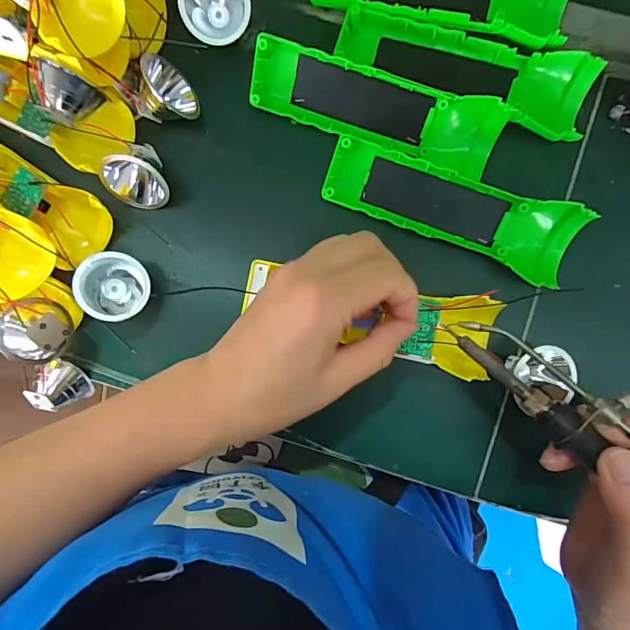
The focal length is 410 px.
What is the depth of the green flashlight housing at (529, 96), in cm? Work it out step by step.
Edge pixels: (342, 26), (583, 102)
Real size ≈ 15.4 cm
Apparent size = √((583 − 342)² + (102 − 26)²) = 253 px
Depth = focal length × real size / apparent size = 410 × 15.4 / 253 = 25.0 cm
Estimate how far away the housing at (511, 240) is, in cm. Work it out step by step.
Edge pixels: (325, 176), (569, 246)
Real size ≈ 16.2 cm
Apparent size = √((569 − 325)² + (246 − 176)²) = 254 px
Depth = focal length × real size / apparent size = 410 × 16.2 / 254 = 26.1 cm
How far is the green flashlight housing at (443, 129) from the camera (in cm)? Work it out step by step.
Edge pixels: (251, 73), (495, 142)
Real size ≈ 16.3 cm
Apparent size = √((495 − 251)² + (142 − 73)²) = 254 px
Depth = focal length × real size / apparent size = 410 × 16.3 / 254 = 26.3 cm
